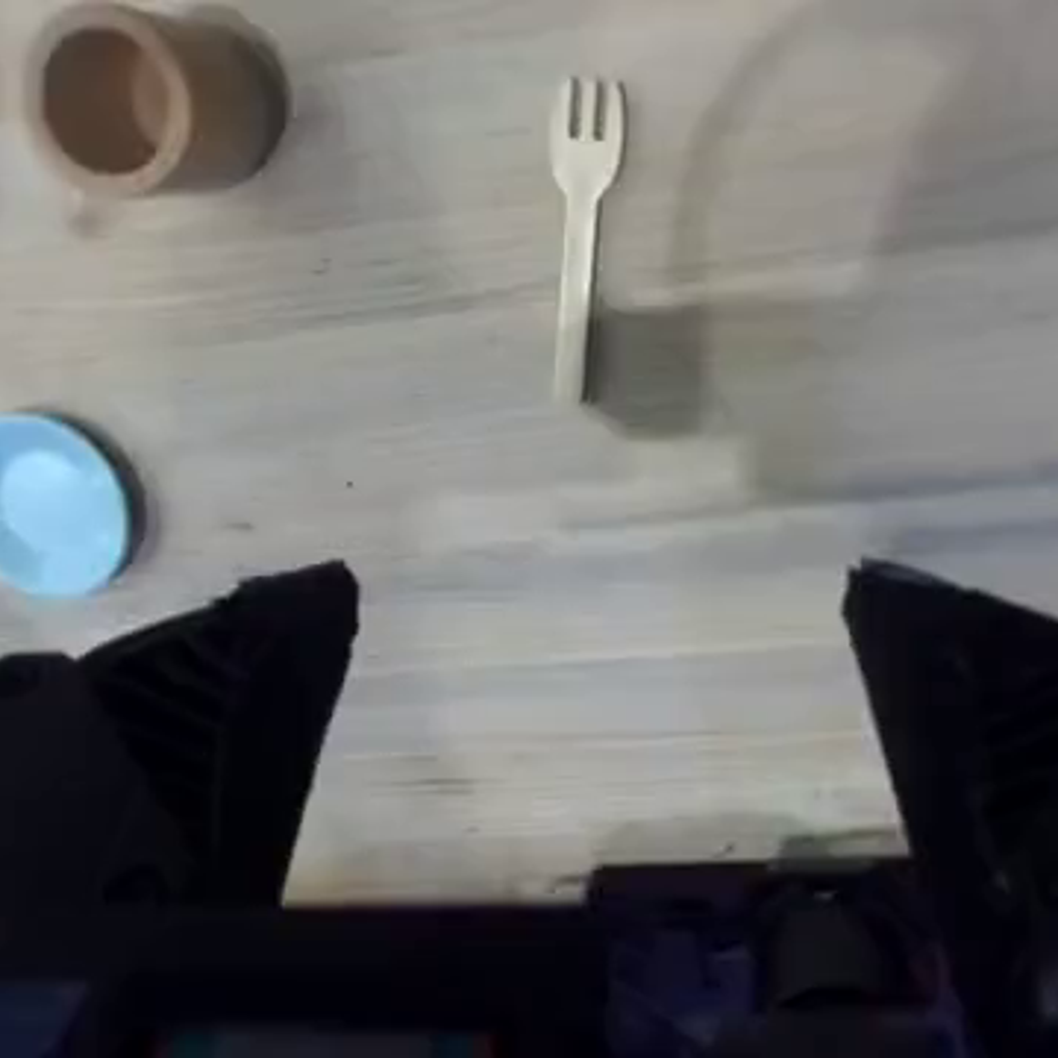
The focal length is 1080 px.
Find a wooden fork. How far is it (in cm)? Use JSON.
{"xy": [580, 218], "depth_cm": 37.7}
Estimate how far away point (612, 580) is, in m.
0.423
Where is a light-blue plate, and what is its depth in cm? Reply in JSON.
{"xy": [48, 504], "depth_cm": 44.9}
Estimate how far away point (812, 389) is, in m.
0.386
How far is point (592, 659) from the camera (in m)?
0.436
